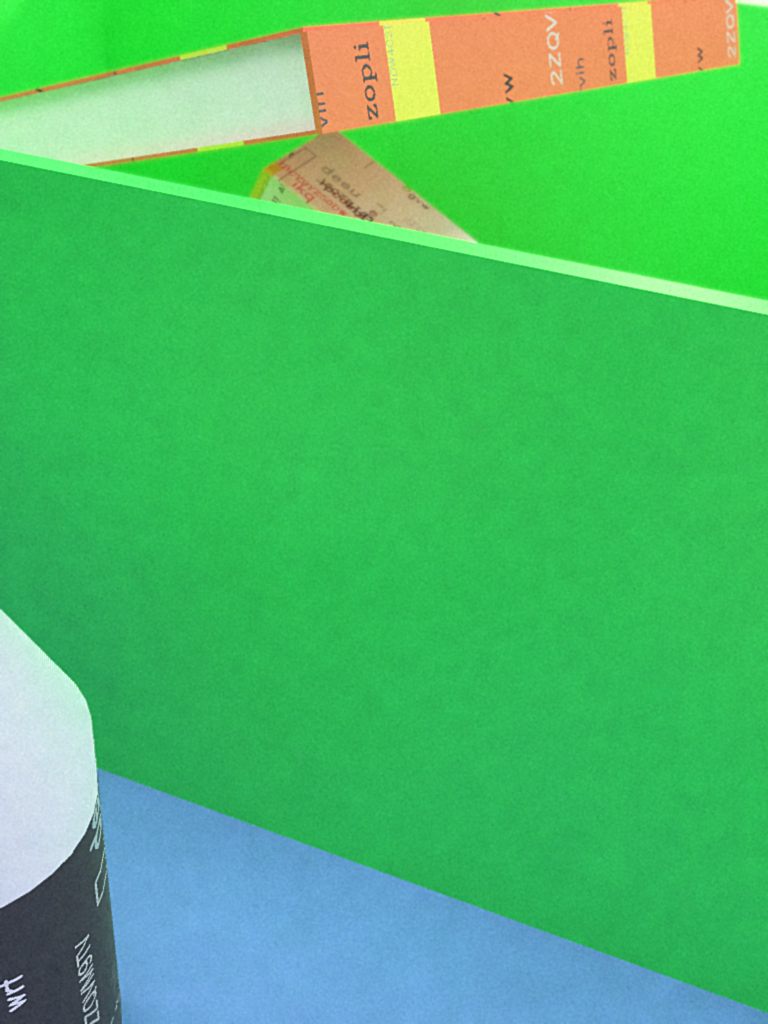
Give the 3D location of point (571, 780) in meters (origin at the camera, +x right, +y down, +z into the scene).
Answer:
(0.042, 0.060, 0.269)

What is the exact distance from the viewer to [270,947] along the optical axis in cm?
28.9

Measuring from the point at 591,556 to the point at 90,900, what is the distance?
0.376 feet

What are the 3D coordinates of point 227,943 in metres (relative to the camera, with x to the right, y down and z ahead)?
(-0.038, 0.105, 0.289)

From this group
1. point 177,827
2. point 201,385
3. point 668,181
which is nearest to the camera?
point 201,385

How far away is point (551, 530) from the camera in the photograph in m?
0.237

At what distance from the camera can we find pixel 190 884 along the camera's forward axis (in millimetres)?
303

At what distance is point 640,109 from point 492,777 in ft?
1.009

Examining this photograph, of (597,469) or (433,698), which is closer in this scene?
(597,469)

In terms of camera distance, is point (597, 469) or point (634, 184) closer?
point (597, 469)

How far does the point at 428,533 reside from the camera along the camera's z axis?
0.818 feet

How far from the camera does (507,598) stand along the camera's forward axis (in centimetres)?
25.0

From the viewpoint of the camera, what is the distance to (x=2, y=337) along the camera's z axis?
0.267 meters

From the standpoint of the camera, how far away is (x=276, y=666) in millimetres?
287

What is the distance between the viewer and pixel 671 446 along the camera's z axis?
0.716 feet

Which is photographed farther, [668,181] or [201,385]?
[668,181]

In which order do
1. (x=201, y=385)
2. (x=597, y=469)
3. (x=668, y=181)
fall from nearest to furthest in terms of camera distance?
(x=597, y=469)
(x=201, y=385)
(x=668, y=181)

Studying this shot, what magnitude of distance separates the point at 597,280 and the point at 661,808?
121 millimetres

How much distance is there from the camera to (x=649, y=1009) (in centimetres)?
28.1

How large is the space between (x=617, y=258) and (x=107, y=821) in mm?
321

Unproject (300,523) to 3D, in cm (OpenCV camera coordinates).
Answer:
(-1.8, 0.3, 26.1)

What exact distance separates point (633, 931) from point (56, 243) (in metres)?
0.205

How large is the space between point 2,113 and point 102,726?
17.3 centimetres
